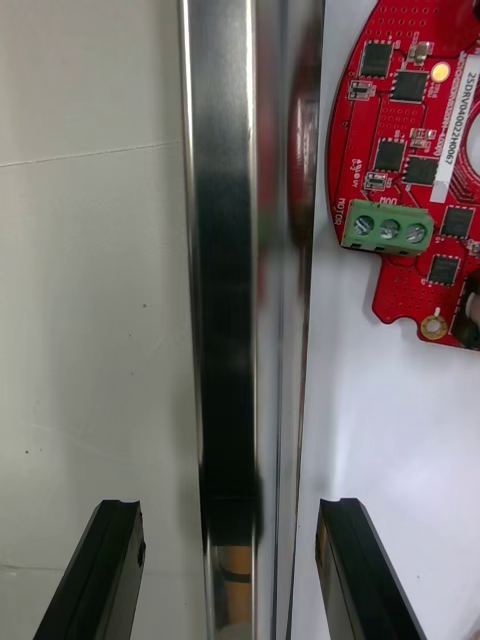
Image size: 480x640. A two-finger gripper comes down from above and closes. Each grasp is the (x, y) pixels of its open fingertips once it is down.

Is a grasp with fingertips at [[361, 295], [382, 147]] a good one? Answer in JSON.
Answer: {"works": true}

